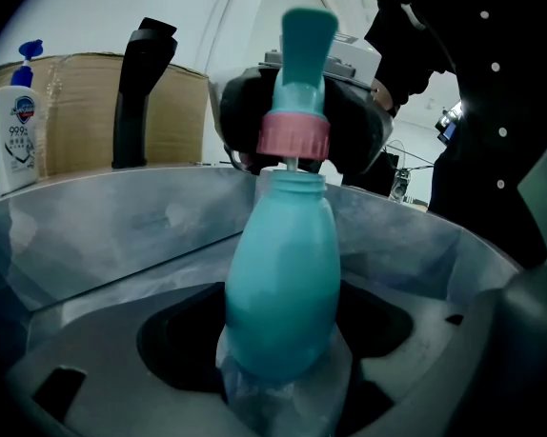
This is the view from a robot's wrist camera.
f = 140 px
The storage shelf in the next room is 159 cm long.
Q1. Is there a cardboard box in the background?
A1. Yes, there is a brown cardboard box in the background on the left.

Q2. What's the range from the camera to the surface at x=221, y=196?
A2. 0.228m

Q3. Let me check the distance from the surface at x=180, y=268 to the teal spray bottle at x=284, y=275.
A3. 0.191m

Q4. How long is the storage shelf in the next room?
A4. The storage shelf in the next room is 159 cm long.

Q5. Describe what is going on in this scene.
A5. A teal bottle stands upright in front of the camera, and its teal and pink top is held just above its open neck by a dark gripper. A white pump bottle, a black upright object and a cardboard box are on the left. A person in dark clothing with white buttons stands on the right.

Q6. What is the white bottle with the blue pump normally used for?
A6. Dispensing liquid such as soap

